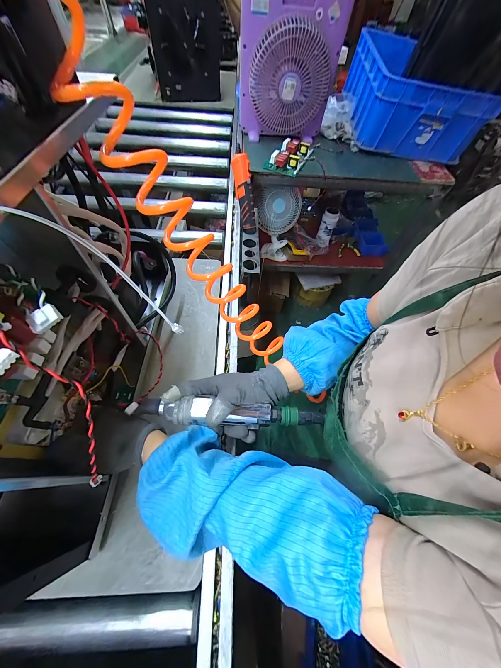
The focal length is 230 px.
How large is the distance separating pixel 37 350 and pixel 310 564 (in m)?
0.300

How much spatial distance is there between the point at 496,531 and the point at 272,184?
934mm

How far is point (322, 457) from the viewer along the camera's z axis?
0.427m

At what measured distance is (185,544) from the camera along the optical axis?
0.763 feet

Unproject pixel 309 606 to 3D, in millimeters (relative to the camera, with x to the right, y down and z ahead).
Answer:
(45, 209, 177)

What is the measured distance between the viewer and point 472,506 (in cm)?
15.3

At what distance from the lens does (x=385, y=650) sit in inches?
6.36

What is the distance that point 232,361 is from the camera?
459 mm

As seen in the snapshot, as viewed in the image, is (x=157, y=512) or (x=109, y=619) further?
(x=109, y=619)

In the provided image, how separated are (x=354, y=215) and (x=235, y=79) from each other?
0.979m

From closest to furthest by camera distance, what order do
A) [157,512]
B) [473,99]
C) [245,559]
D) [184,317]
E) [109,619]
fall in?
[245,559] → [157,512] → [109,619] → [184,317] → [473,99]

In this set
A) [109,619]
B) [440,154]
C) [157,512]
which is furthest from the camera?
[440,154]

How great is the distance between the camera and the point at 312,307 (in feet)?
4.586

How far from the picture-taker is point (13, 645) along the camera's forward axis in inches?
10.86

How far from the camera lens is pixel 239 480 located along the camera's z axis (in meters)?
0.248

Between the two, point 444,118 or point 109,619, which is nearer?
point 109,619

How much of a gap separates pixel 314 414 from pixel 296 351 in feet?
0.305

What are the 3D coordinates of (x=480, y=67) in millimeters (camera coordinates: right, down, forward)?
(682, -793, 686)

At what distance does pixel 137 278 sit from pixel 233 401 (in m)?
0.320

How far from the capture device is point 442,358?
0.190 metres

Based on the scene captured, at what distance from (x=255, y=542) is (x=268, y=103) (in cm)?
109.3

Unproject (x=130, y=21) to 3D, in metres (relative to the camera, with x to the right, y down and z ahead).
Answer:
(-0.750, -1.959, 1.448)
